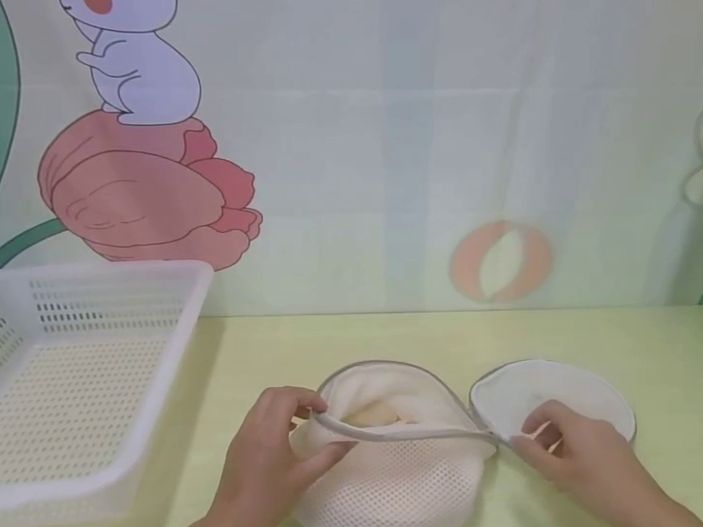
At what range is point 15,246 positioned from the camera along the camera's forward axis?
2.194 feet

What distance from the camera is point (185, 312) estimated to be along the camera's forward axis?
0.548 m

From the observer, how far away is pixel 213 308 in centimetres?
72.0

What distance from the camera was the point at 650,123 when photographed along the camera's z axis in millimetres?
551

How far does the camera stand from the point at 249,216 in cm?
63.0

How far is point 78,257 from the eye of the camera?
666 millimetres

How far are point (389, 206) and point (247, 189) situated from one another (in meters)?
0.169

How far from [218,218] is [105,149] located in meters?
0.139

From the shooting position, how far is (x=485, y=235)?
64.6 centimetres

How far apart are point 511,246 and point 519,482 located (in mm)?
330

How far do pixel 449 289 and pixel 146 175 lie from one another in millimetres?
405

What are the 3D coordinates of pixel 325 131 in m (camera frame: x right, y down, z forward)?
(-0.027, -0.162, 0.566)

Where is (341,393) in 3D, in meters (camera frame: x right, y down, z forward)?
(-0.008, 0.131, 0.457)

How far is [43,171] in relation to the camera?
60.0 cm

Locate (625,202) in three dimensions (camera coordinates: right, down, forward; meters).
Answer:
(0.352, -0.087, 0.608)

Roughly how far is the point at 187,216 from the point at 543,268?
47.3 cm

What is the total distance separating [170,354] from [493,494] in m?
0.332

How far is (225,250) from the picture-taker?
0.658 m
